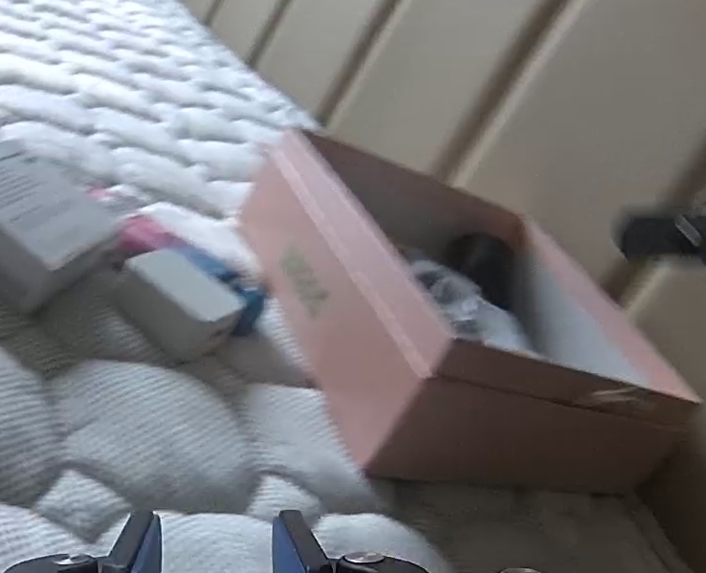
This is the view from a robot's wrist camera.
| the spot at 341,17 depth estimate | 74.0 cm |
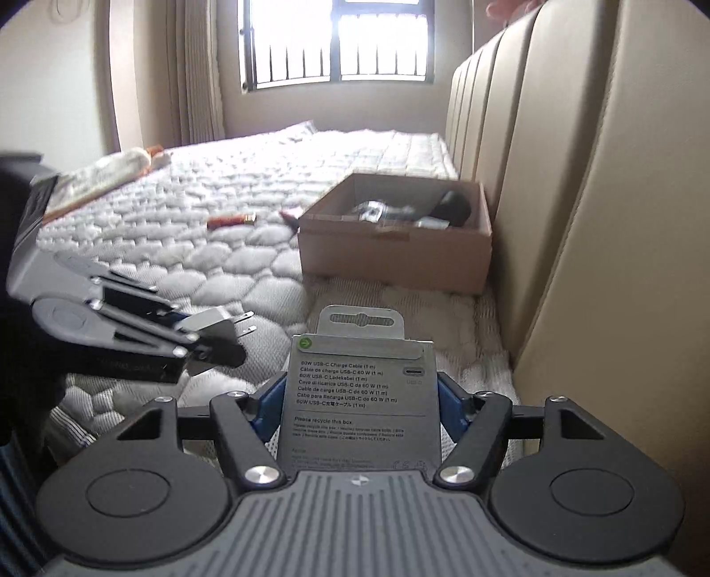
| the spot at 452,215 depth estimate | 43.6 cm |
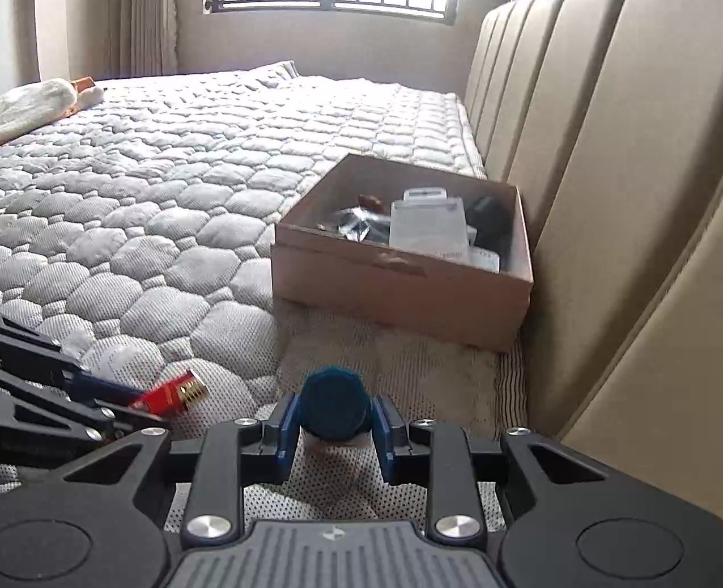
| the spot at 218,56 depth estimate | 210.3 cm |
